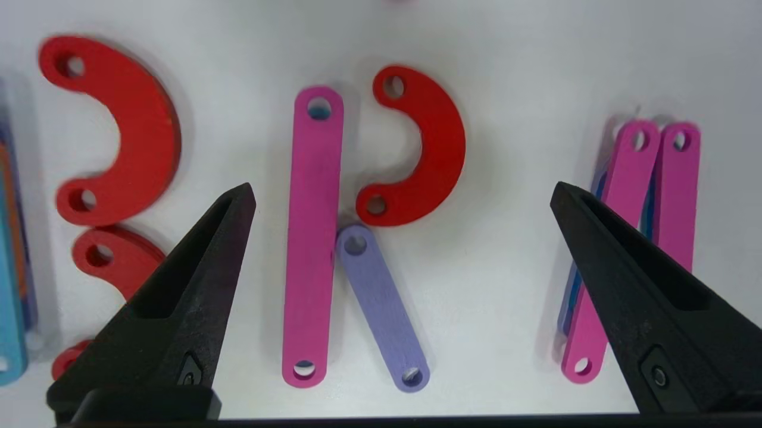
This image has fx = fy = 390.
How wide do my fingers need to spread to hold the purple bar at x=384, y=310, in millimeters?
About 19 mm

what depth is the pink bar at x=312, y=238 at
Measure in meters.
About 0.16 m

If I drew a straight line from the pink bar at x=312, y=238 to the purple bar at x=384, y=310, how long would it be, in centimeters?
About 5 cm

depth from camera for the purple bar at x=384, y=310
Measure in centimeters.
About 17 cm

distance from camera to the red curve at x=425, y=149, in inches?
About 7 in

